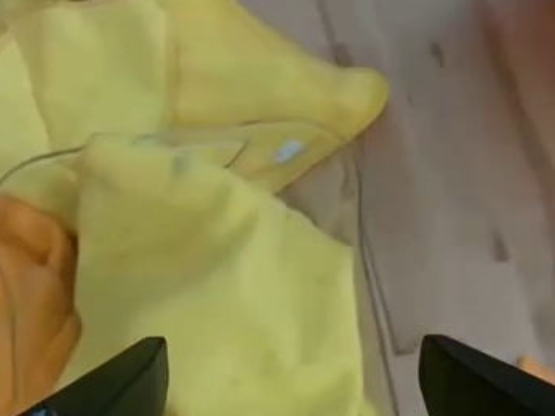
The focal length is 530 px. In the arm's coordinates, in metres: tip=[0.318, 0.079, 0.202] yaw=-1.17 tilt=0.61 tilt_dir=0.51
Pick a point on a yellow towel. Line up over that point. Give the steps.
Yellow towel: pixel (227, 295)
Going straight down, the gripper lands at: (304, 388)
Error right in the image: about -0.031 m
Error up in the image: about 0.036 m
Image right, in the arm's axes = (cos(yaw), sin(yaw)) = (cos(-1.17), sin(-1.17)) = (0.390, -0.921)
Image up, in the arm's axes = (-sin(yaw), cos(yaw)) = (0.921, 0.390)
Move = error right * image right + error up * image up = -0.031 * (0.390, -0.921) + 0.036 * (0.921, 0.390) = (0.021, 0.043) m
New position = tip + move = (0.318, 0.079) + (0.021, 0.043) = (0.339, 0.122) m
Distance to move = sqrt(0.021^2 + 0.043^2) = 0.048 m
Lined up to begin with (within 0.02 m)? 0.048 >= 0.02, so no
